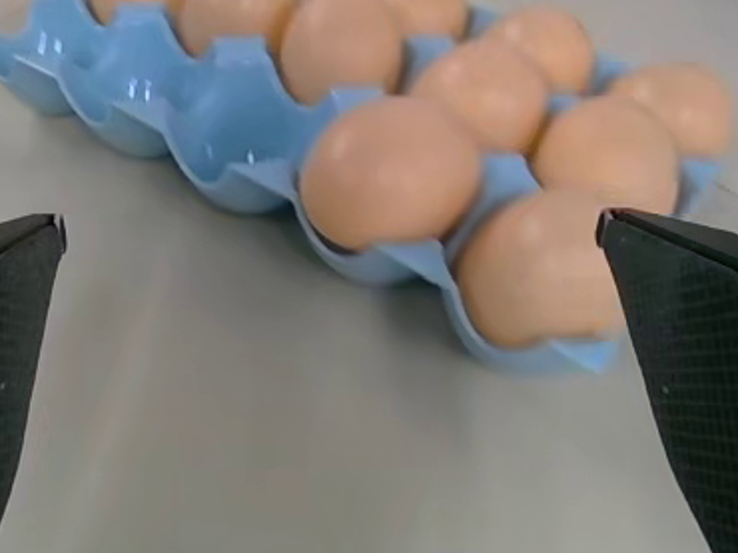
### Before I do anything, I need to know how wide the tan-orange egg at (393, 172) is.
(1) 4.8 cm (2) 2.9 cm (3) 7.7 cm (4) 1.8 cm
1

